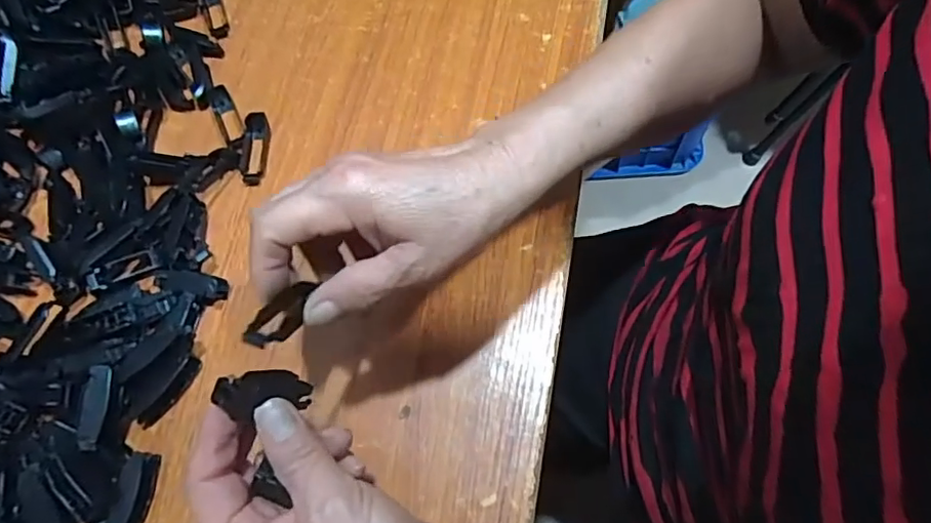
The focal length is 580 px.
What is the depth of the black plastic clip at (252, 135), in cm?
43.7
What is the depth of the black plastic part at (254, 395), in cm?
27.2
